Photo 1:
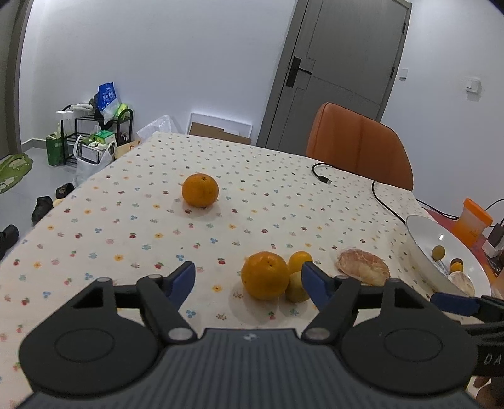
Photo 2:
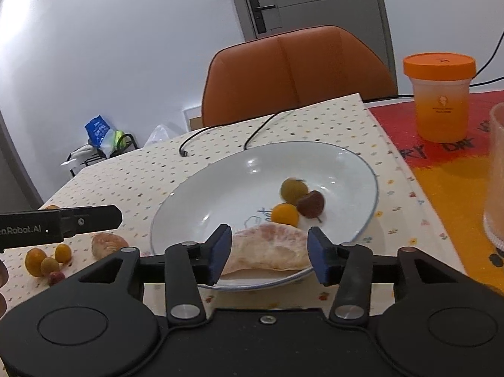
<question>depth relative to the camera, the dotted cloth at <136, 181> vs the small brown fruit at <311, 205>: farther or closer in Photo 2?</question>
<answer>farther</answer>
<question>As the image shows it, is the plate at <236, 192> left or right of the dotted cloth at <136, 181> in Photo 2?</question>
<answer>right</answer>
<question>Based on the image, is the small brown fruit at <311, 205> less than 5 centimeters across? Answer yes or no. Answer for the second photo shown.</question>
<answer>Yes</answer>
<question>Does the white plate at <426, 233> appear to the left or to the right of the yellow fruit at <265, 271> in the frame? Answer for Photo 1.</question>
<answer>right</answer>
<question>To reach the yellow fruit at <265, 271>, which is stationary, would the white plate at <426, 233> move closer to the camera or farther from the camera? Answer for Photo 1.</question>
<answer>closer</answer>
